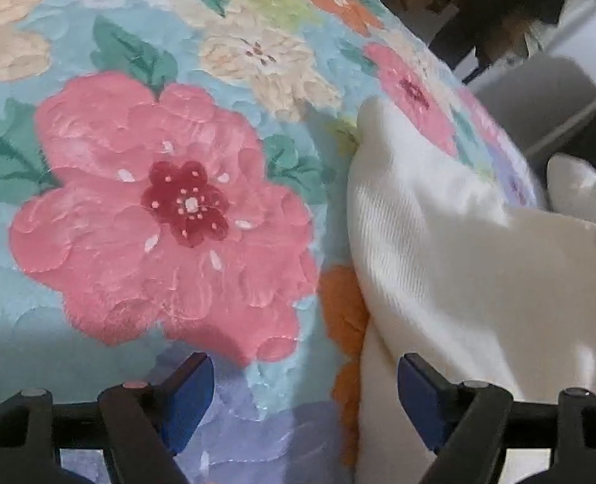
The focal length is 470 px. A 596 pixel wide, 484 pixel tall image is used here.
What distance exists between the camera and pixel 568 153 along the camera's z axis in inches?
42.20

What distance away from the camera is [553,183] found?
2.507 ft

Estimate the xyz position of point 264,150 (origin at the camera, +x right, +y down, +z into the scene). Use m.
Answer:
(-0.019, -0.054, 0.270)

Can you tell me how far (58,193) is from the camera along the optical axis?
0.542ft

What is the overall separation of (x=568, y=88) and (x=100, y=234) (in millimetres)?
1487

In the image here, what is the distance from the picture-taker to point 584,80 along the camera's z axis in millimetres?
1206

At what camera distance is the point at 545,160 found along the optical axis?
1118 mm

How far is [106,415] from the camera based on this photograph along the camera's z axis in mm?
83

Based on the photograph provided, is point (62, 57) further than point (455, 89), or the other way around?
point (455, 89)

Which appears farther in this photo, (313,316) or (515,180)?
(515,180)

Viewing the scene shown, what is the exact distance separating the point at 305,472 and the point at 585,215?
0.684 metres

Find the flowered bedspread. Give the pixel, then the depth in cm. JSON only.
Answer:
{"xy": [59, 73], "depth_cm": 19.1}

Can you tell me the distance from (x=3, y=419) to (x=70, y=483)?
0.101 ft

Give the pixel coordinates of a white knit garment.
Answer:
(471, 269)

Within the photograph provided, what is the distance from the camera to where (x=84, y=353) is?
0.470 feet

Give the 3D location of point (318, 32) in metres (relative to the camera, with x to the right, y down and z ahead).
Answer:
(0.019, -0.205, 0.426)

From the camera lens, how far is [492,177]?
578 mm

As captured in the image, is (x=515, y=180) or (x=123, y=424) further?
(x=515, y=180)
